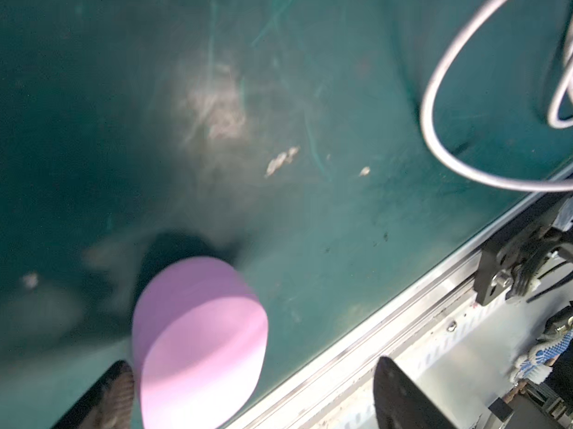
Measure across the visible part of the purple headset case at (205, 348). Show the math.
Actual size ~ 4.1 cm
Edge pixels: (131, 348), (265, 348)
Size in the image = 265 - 131 = 134 px
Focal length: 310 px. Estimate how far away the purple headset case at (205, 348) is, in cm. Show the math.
Depth = focal length * actual size / size in the image = 310 * 4.1 / 134 = 9.5 cm
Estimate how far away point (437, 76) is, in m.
0.12
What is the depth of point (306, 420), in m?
0.21
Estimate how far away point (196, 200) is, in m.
0.10
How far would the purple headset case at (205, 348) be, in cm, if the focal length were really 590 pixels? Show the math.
Depth = focal length * actual size / size in the image = 590 * 4.1 / 134 = 18.1 cm
